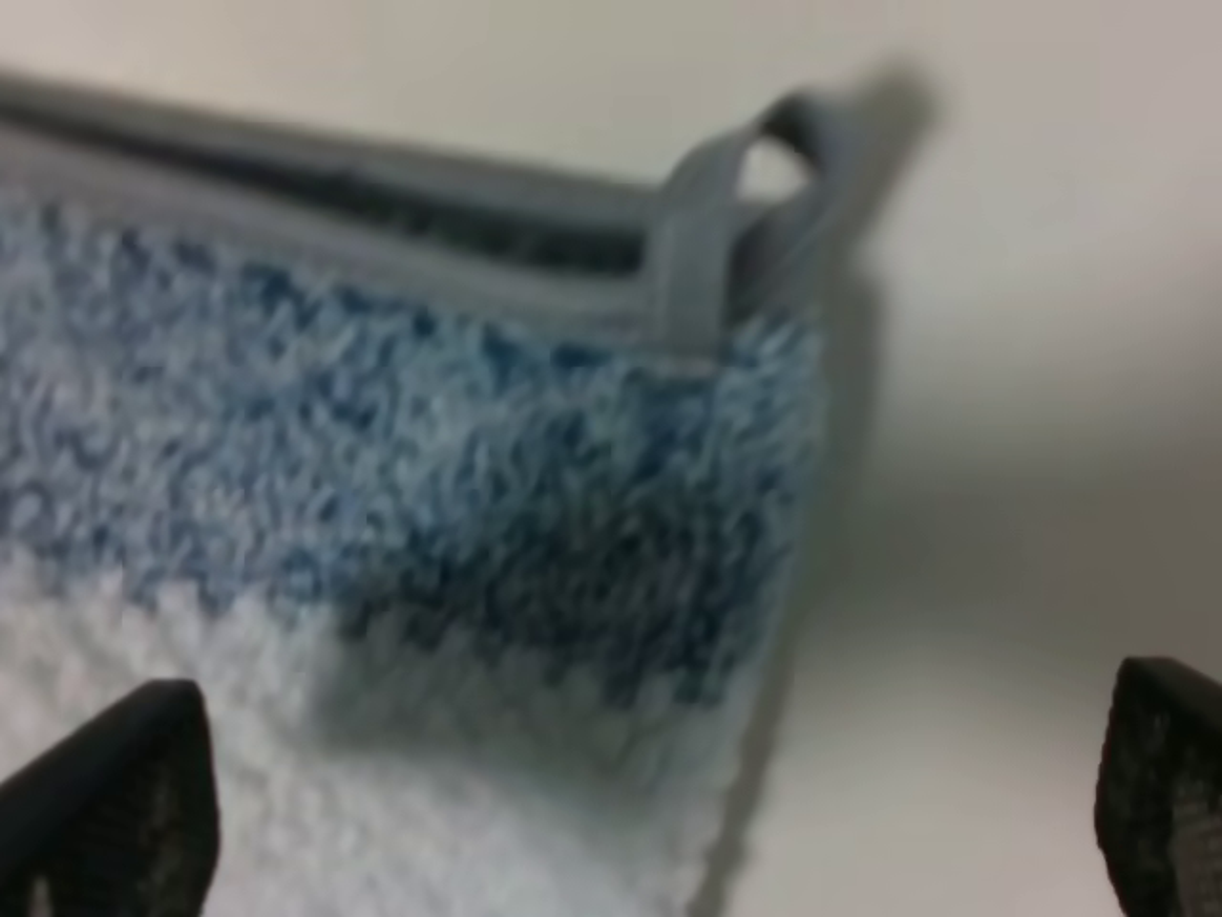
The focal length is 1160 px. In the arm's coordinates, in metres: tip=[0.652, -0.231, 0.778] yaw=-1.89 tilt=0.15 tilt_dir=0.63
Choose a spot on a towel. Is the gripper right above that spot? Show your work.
Towel: at (382, 554)
Spot straight below the gripper: (648, 671)
Offset right in the picture ≈ -0.032 m
Offset up in the picture ≈ 0.013 m
Picture right, in the arm's axes = (cos(yaw), sin(yaw)) = (cos(-1.89), sin(-1.89)) = (-0.314, -0.949)
Picture up, in the arm's axes = (-sin(yaw), cos(yaw)) = (0.949, -0.314)
Move = offset right × picture right + offset up × picture up = -0.032 × (-0.314, -0.949) + 0.013 × (0.949, -0.314) = (0.022, 0.026) m
Target = tip + move = (0.652, -0.231) + (0.022, 0.026) = (0.674, -0.205) m
Distance to move = √(0.022² + 0.026²) = 0.034 m
Lined up (within 0.02 m)? 0.034 ≥ 0.02, so no
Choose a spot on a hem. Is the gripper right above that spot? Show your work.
Hem: at (287, 220)
Spot straight below the gripper: (648, 671)
Offset right in the picture ≈ -0.039 m
Offset up in the picture ≈ 0.051 m
Picture right, in the arm's axes = (cos(yaw), sin(yaw)) = (cos(-1.89), sin(-1.89)) = (-0.314, -0.949)
Picture up, in the arm's axes = (-sin(yaw), cos(yaw)) = (0.949, -0.314)
Move = offset right × picture right + offset up × picture up = -0.039 × (-0.314, -0.949) + 0.051 × (0.949, -0.314) = (0.061, 0.021) m
Target = tip + move = (0.652, -0.231) + (0.061, 0.021) = (0.713, -0.210) m
Distance to move = √(0.061² + 0.021²) = 0.065 m
Lined up (within 0.02 m)? 0.065 ≥ 0.02, so no
